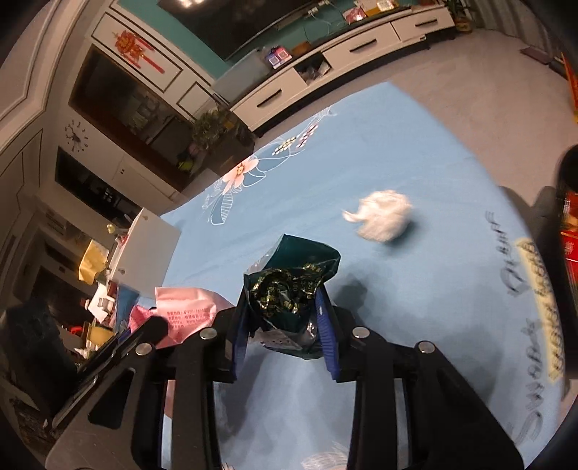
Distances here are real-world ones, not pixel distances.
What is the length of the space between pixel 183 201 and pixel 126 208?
6.216ft

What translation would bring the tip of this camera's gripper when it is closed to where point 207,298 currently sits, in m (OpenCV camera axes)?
(-0.060, 0.011, 0.026)

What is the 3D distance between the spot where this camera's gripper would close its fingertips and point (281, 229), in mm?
148

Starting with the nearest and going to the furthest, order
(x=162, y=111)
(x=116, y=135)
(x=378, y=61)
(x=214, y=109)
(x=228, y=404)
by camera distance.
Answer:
(x=228, y=404)
(x=378, y=61)
(x=214, y=109)
(x=116, y=135)
(x=162, y=111)

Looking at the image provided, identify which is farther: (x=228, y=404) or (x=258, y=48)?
(x=258, y=48)

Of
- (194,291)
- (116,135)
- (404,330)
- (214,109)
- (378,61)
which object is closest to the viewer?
(404,330)

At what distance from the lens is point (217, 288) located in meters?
0.296

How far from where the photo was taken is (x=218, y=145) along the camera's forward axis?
1.626m

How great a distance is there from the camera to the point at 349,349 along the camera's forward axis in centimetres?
7.1

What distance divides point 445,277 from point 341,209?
12.7cm

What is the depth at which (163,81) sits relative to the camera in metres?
1.465

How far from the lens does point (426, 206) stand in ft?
0.535

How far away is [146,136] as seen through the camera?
2550 mm

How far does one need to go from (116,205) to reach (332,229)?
173.42 inches

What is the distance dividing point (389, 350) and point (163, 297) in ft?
0.492

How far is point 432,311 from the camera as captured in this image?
0.405 ft

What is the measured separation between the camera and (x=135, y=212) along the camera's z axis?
3.184 metres

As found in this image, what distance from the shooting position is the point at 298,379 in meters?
0.159

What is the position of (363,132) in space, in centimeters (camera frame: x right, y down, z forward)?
(10.5, -13.8, 26.5)

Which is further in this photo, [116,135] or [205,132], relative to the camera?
[116,135]

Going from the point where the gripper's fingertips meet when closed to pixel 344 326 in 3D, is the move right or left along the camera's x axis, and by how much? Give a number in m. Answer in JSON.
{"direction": "right", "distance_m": 0.022}

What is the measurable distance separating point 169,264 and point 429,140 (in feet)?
1.774

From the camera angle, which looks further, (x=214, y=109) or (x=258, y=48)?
(x=214, y=109)

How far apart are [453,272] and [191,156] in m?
3.601

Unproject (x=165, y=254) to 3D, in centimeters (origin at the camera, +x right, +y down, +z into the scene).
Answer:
(-28.4, 4.6, 46.8)

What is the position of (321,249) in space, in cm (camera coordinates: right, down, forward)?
(2.0, 0.8, 12.5)

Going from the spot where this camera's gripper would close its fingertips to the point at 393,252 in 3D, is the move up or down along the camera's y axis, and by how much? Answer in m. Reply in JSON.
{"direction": "up", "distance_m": 0.022}
